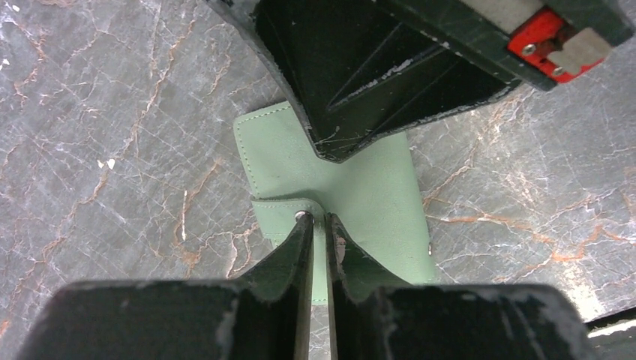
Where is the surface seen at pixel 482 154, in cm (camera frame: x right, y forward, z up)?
(7.5, 15.1, 1.2)

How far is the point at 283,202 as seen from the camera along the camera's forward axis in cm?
15.7

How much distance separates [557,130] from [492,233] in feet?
0.184

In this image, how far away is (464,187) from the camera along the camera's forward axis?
0.517ft

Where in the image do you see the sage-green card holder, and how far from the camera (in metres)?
[375,195], 0.154 metres

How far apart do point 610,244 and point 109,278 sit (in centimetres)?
29.5

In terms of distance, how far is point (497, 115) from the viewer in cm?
14.5

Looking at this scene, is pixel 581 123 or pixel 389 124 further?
pixel 581 123

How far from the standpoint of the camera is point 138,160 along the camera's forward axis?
0.613 ft

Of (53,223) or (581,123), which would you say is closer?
(581,123)

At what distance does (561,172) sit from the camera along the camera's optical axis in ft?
0.483

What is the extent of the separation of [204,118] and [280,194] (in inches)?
2.33

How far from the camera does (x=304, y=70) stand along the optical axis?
9.0 cm

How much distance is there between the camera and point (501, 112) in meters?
0.144

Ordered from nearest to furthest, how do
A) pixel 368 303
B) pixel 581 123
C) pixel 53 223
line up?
1. pixel 368 303
2. pixel 581 123
3. pixel 53 223

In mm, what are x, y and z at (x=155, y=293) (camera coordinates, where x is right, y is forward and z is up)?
(-17, 33, -12)

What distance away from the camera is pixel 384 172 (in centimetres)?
15.4
